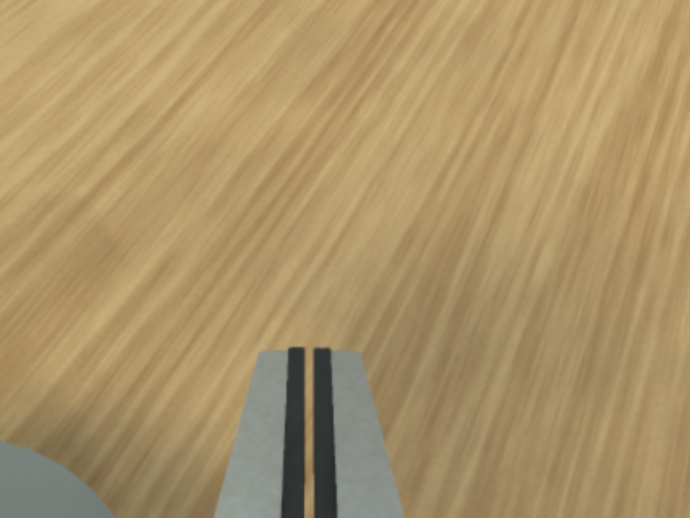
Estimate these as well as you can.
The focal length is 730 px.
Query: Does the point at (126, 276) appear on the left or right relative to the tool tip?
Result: left
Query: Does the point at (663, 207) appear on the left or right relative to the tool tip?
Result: right
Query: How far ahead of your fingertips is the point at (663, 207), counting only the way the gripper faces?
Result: approximately 6.1 centimetres
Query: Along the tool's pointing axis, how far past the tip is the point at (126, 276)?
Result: approximately 3.9 centimetres
